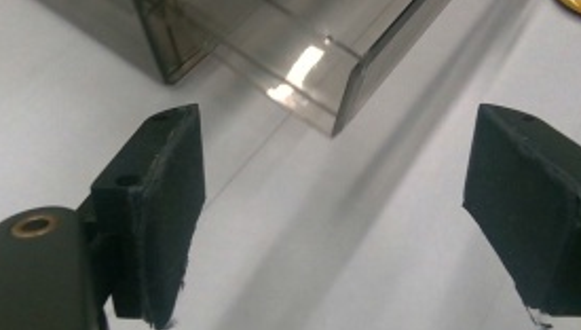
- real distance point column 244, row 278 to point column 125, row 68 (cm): 9.8
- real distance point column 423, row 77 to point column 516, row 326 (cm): 9.8
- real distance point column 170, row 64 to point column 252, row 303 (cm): 9.0
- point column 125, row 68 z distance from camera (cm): 18.4
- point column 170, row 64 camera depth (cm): 16.9
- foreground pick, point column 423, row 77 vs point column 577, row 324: point column 577, row 324
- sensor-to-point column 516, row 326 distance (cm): 13.4
